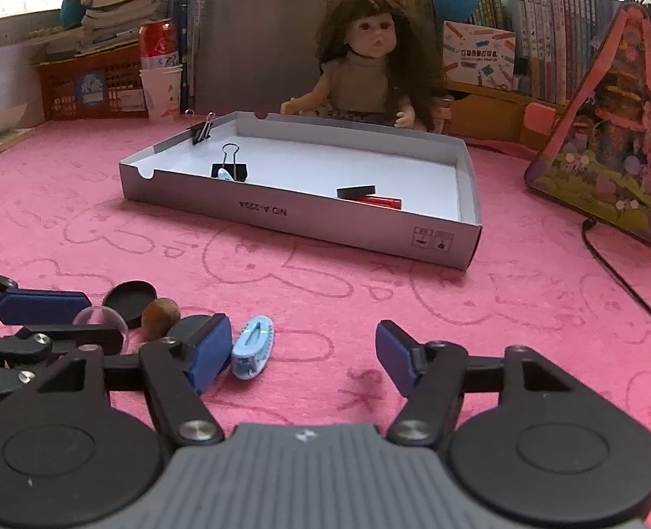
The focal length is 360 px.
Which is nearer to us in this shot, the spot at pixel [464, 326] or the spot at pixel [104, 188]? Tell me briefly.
Closer: the spot at pixel [464, 326]
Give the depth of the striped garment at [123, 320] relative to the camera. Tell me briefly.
I can't see the striped garment here.
